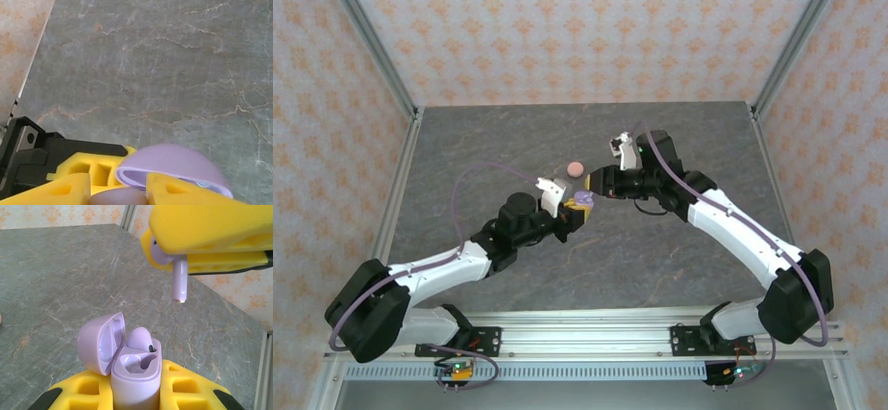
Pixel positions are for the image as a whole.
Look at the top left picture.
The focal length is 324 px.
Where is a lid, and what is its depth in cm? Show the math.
Position in the image: (175, 165)
Edge pixels: (119, 164), (220, 172)
Span in the image = sqrt((220 - 119)^2 + (172 - 164)^2) = 101 px
Real span: about 4.0 cm
Depth = focal length * real span / span in the image = 324 * 4.0 / 101 = 12.8 cm
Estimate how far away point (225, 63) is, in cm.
34.2
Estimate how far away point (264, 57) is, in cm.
31.3
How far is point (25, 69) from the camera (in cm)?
75.1
